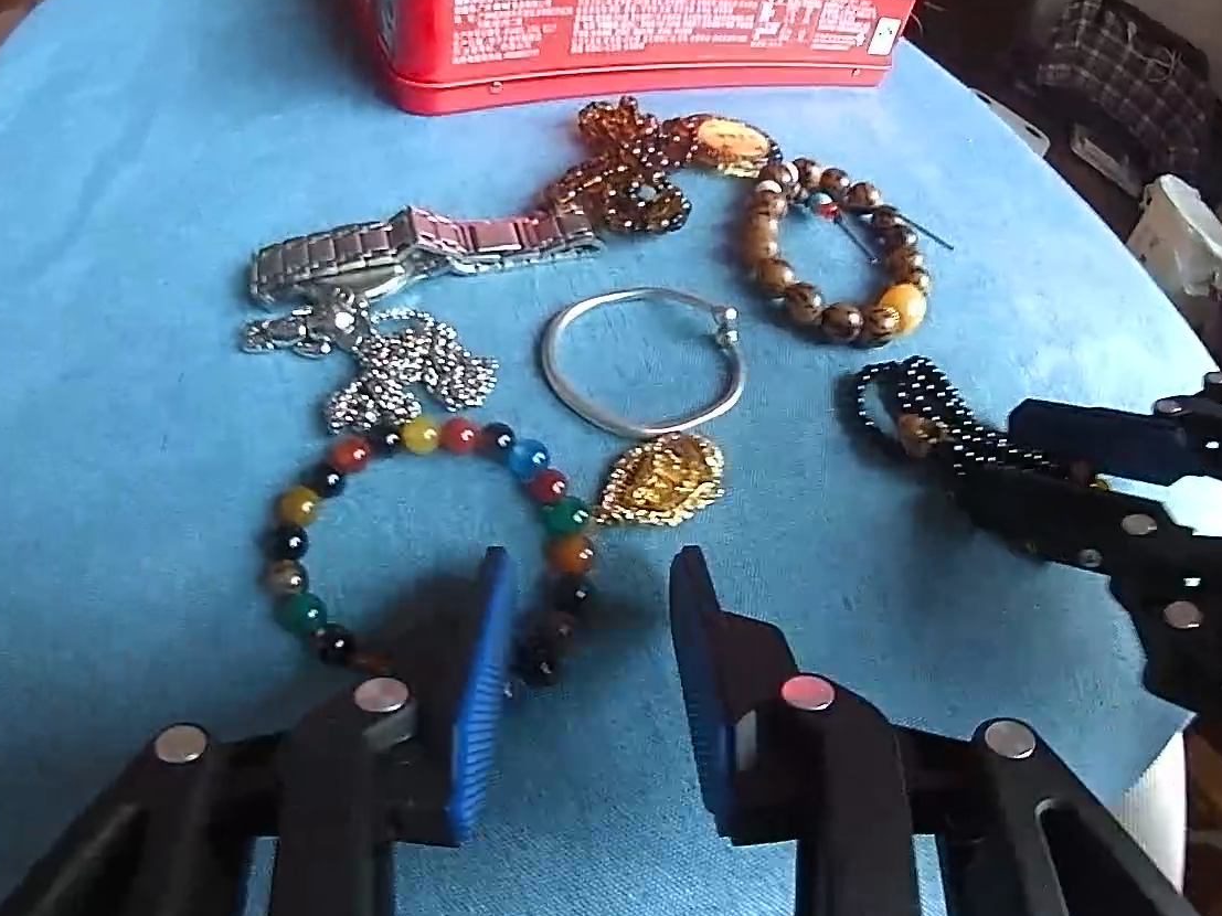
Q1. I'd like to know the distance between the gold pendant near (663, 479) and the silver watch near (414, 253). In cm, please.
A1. roughly 8.7 cm

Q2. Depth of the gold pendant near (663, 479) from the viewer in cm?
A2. I'd say 14.0 cm.

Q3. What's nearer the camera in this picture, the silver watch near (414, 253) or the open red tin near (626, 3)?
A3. The silver watch is nearer the lens.

